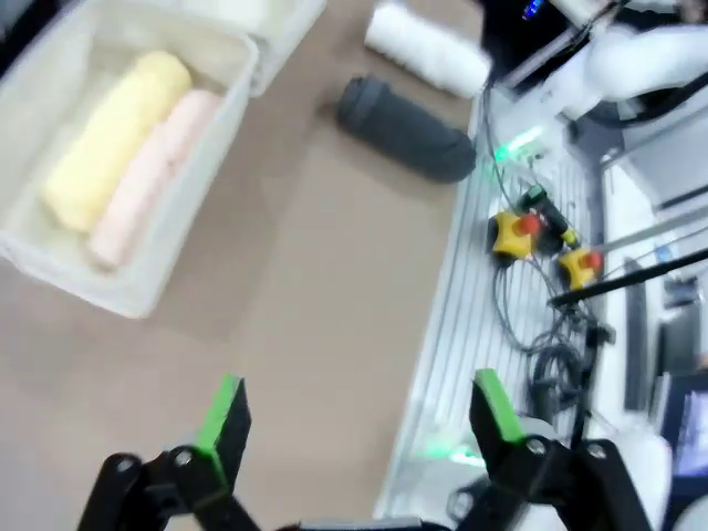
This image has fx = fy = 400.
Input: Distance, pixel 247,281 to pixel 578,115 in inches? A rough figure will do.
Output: About 30 in apart.
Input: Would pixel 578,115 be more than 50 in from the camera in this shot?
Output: No.
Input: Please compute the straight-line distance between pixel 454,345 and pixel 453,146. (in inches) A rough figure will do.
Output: 14 in
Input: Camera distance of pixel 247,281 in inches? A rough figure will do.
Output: Somewhere near 17 in.
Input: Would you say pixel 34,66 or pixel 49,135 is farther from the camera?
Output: I think pixel 49,135.
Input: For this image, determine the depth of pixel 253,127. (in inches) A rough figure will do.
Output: Maybe 19 in.
